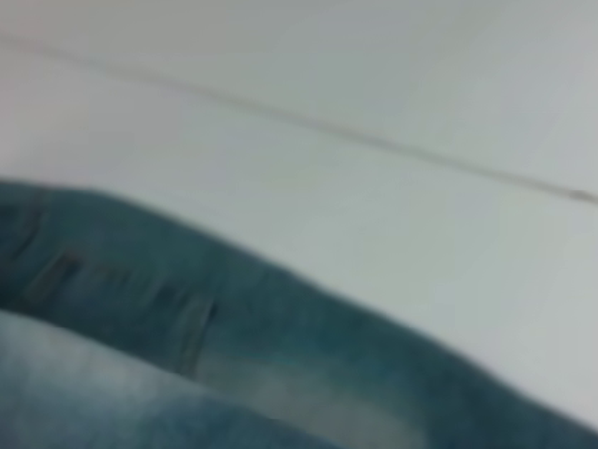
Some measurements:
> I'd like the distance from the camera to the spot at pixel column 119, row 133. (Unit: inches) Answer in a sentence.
In camera coordinates, the spot at pixel column 119, row 133 has a depth of 23.8 inches.
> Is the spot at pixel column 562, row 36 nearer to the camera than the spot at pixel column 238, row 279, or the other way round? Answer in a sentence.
Comparing how far the spot at pixel column 238, row 279 and the spot at pixel column 562, row 36 are from the camera, the nearer is the spot at pixel column 238, row 279.
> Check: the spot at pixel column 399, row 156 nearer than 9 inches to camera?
No.
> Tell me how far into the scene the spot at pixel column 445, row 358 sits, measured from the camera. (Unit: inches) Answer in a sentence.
In this image, the depth of the spot at pixel column 445, row 358 is roughly 15.2 inches.
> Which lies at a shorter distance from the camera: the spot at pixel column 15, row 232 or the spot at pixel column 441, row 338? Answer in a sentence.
Between the spot at pixel column 441, row 338 and the spot at pixel column 15, row 232, the nearer to the camera turns out to be the spot at pixel column 441, row 338.
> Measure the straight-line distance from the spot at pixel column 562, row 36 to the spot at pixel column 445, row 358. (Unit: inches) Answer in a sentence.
distance from the spot at pixel column 562, row 36 to the spot at pixel column 445, row 358 is roughly 10.6 inches
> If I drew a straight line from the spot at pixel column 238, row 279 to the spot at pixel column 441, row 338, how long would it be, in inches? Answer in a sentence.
Measured in 3D, the distance from the spot at pixel column 238, row 279 to the spot at pixel column 441, row 338 is 4.6 inches.
